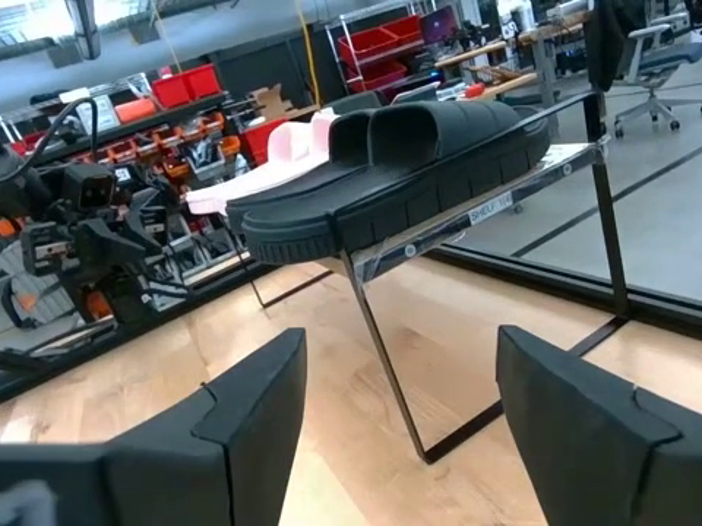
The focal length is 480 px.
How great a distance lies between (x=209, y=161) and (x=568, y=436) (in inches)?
89.08

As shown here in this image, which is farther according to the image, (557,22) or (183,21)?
(183,21)

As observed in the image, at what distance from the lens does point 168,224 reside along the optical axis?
0.666 metres

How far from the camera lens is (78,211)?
1.881 feet

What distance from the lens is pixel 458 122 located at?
0.284 meters

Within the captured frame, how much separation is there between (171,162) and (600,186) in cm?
212.6

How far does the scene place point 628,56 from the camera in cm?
353.6

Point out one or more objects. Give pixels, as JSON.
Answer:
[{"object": "black slides", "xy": [397, 167]}]

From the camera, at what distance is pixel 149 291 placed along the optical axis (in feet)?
2.394

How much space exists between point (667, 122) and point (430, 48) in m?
2.319

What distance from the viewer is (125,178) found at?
772 millimetres

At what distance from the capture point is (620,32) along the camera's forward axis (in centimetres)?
339.4

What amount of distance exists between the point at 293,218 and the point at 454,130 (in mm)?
110

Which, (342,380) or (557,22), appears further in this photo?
(557,22)

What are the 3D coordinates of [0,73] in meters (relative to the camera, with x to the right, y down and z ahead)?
(-3.283, -1.775, 4.417)

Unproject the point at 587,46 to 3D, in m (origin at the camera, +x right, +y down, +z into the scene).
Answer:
(1.791, -1.645, 3.541)

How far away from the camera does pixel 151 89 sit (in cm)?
211.2

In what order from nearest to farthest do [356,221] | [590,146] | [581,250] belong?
[356,221] → [590,146] → [581,250]
